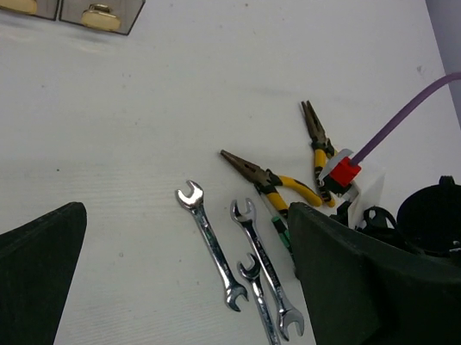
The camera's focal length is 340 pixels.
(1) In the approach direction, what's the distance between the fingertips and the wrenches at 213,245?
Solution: Roughly 0.095 meters ahead of the tips.
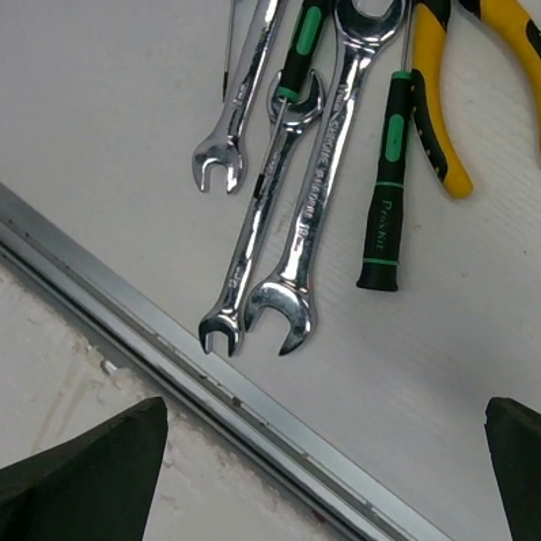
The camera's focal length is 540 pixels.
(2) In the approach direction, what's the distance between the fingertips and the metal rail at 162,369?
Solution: Roughly 0.106 meters ahead of the tips.
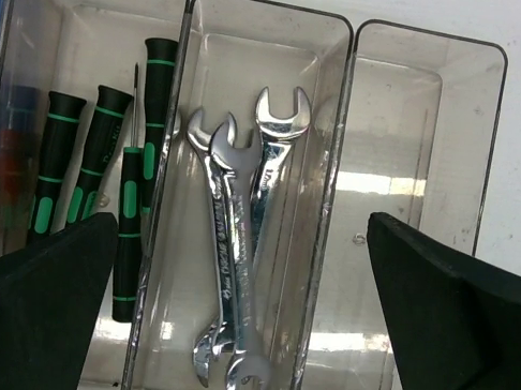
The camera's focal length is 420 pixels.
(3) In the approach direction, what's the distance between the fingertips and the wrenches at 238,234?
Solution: Roughly 0.045 meters ahead of the tips.
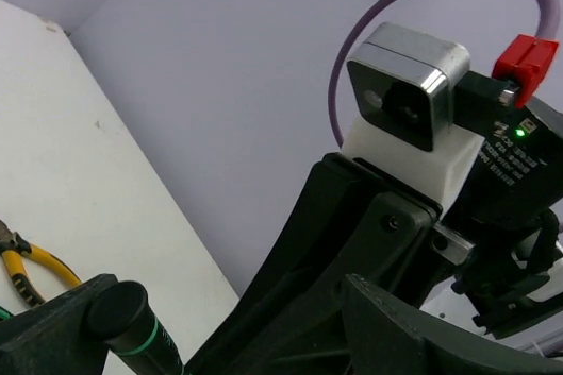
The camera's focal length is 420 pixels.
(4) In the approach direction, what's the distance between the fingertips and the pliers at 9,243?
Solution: Roughly 0.178 meters ahead of the tips.
